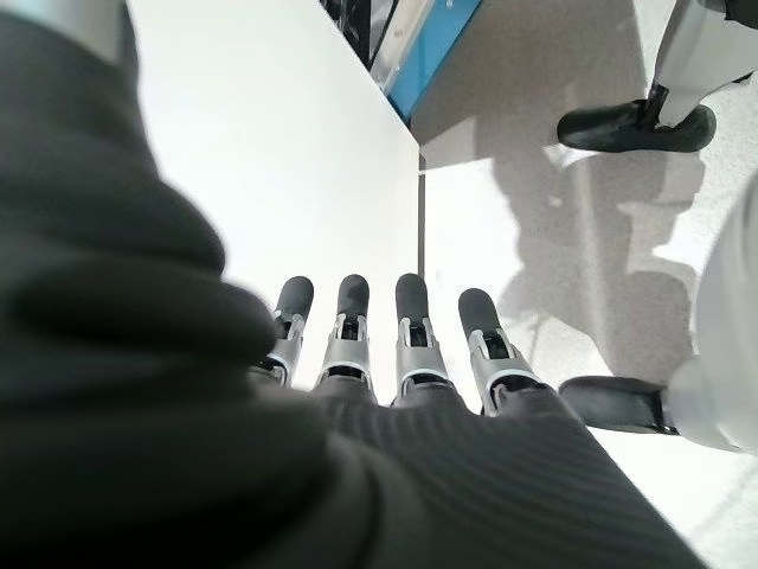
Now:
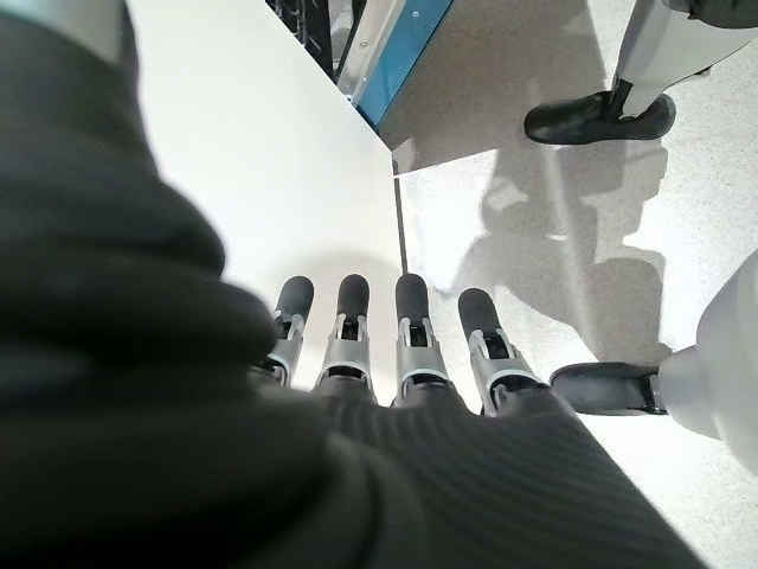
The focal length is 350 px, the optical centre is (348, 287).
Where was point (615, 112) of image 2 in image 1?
[651, 120]
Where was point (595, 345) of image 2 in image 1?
[609, 359]
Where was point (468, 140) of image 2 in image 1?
[498, 140]
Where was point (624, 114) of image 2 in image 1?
[660, 123]
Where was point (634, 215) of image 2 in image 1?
[662, 228]
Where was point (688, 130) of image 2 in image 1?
[728, 146]
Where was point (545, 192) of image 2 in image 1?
[572, 198]
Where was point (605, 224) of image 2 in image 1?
[631, 236]
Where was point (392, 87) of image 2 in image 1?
[425, 78]
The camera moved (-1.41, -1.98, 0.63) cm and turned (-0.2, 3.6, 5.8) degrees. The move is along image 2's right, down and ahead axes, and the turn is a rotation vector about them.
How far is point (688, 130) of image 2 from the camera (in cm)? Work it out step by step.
In image 1: (728, 146)
Lens distortion: too large to triangulate
Depth by eye ≈ 43.9 cm
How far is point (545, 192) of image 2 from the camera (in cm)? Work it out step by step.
In image 1: (572, 198)
Lens distortion: small
Without the rotation = (572, 198) rotated by (0.2, -3.6, -5.8) degrees = (533, 180)
Disparity in x = 533 - 545 = -12 px
Pixels from centre = 533 - 348 = 185 px
Depth = (focal length * move right - pixels from centre * move ahead) / disparity = (350 * (-1.41) - 185 * 0.63) / (-12) = (-493.5 - 116.55) / (-12) = -610.05 / (-12) = 50.8 cm
